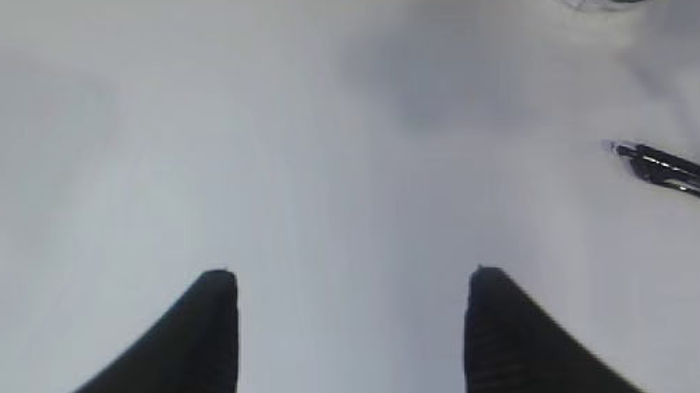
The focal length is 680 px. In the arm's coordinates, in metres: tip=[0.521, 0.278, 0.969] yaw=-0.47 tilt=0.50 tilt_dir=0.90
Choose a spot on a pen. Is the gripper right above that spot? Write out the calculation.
Pen: pixel (696, 181)
Spot straight below the gripper: (300, 258)
Offset right in the image ≈ 0.188 m
Offset up in the image ≈ 0.037 m
Image right, in the arm's axes = (cos(yaw), sin(yaw)) = (cos(-0.47), sin(-0.47)) = (0.892, -0.453)
Image up, in the arm's axes = (-sin(yaw), cos(yaw)) = (0.453, 0.892)
Move = offset right × image right + offset up × image up = 0.188 × (0.892, -0.453) + 0.037 × (0.453, 0.892) = (0.184, -0.052) m
New position = tip + move = (0.521, 0.278) + (0.184, -0.052) = (0.705, 0.226) m
Length of the move = √(0.184² + (-0.052)²) = 0.191 m
Lined up (within 0.02 m)? 0.191 ≥ 0.02, so no
